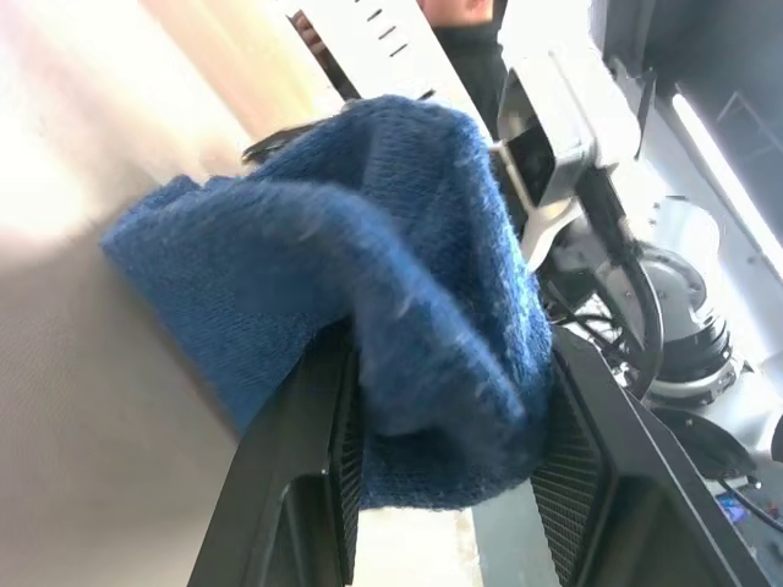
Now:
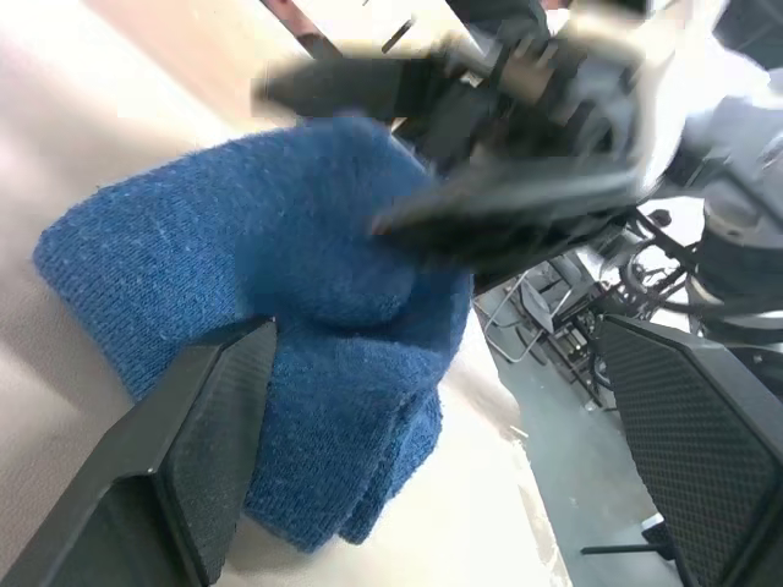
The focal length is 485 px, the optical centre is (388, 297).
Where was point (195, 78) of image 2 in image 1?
[243, 119]
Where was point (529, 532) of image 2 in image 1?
[454, 552]
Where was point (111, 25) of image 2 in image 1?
[188, 67]
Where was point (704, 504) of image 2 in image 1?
on the gripper
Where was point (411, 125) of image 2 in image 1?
hidden
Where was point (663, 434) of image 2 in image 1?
on the gripper
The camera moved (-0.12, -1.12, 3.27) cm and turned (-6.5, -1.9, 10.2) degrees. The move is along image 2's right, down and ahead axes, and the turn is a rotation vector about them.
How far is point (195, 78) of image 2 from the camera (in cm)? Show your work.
Same point in image 1: (243, 119)
Lens distortion: small
With the camera's turn undone = (243, 119) rotated by (6.5, 1.9, -10.2) degrees = (219, 85)
Shift in x = 219 - 195 = 24 px
Pixels from centre = 219 - 388 = -169 px
Depth = (focal length × move right - pixels from centre × move ahead) / shift = (485 × (-0.12) - (-169) × 3.27) / 24 = (-58.2 - (-552.63)) / 24 = 494.43 / 24 = 20.6 cm
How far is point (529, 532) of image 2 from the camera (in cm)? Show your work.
Same point in image 1: (454, 552)
Lens distortion: small
With the camera's turn undone = (454, 552) rotated by (6.5, 1.9, -10.2) degrees = (504, 471)
Shift in y = 471 - 532 = -61 px
Pixels from centre = 471 - 297 = 174 px
Depth = (focal length × move down - pixels from centre × move ahead) / shift = (485 × (-1.12) - 174 × 3.27) / (-61) = (-543.2 - 568.98) / (-61) = -1112.18 / (-61) = 18.2 cm
